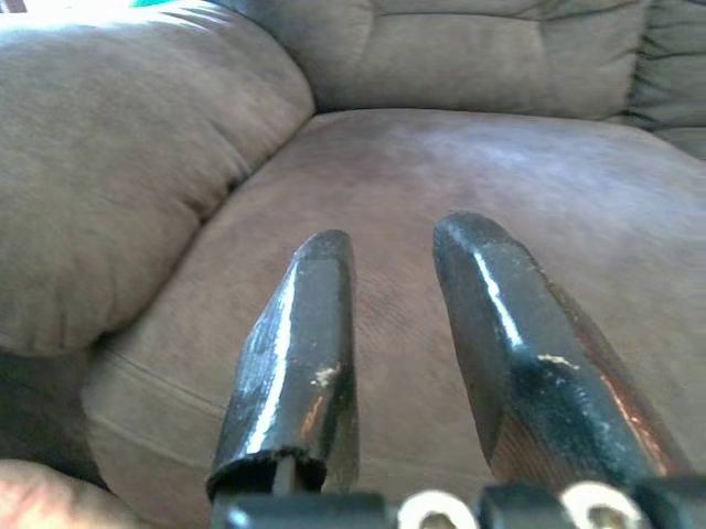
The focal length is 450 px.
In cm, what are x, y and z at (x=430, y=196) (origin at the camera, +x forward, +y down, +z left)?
(36.0, -4.6, -6.3)

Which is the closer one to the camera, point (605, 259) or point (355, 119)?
point (605, 259)

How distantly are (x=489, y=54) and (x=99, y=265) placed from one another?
548 mm

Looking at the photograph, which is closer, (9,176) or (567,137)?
(9,176)

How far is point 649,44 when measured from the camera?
597 mm

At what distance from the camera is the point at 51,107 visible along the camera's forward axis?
0.273 metres

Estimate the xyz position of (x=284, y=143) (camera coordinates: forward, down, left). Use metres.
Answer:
(0.513, -0.128, 0.081)

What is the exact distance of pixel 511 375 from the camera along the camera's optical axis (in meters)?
0.060

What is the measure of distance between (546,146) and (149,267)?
1.279 ft

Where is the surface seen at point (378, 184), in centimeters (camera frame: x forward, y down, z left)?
(38.1, -6.0, -2.2)

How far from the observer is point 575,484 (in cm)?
6.2

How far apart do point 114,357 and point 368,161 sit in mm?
268

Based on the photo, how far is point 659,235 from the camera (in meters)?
0.322

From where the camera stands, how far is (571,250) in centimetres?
30.8

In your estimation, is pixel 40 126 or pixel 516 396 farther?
pixel 40 126

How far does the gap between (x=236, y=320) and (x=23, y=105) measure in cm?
18.0

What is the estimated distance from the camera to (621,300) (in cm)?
28.0

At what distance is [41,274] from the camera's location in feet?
0.752

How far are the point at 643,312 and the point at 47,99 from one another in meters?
0.396

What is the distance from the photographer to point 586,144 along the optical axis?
18.16 inches

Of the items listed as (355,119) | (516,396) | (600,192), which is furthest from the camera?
(355,119)

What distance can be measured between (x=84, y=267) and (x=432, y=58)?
0.516 metres

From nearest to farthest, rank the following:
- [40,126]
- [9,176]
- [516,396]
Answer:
[516,396], [9,176], [40,126]
